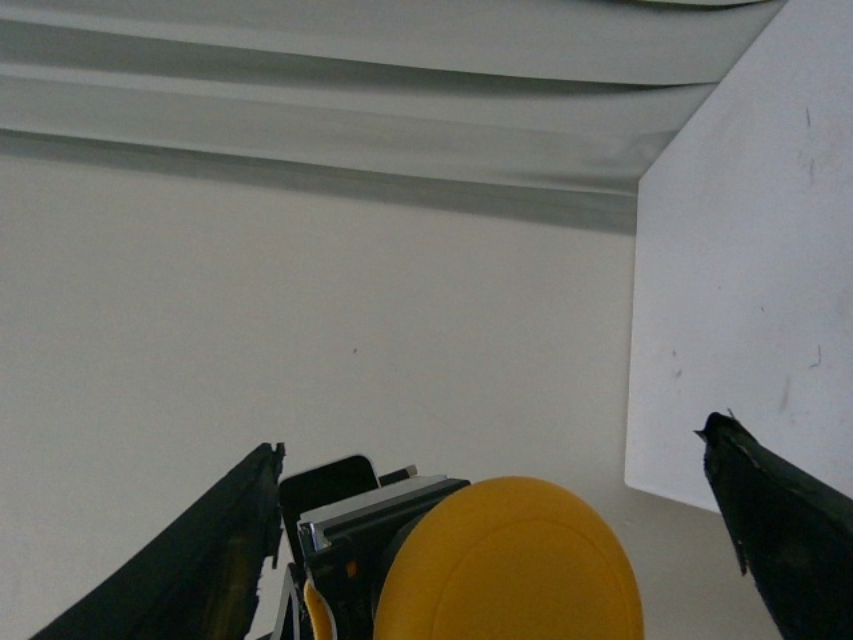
does the yellow cap at pixel (513,559) fall within 15 millimetres of gripper tips
(yes/no) -> No
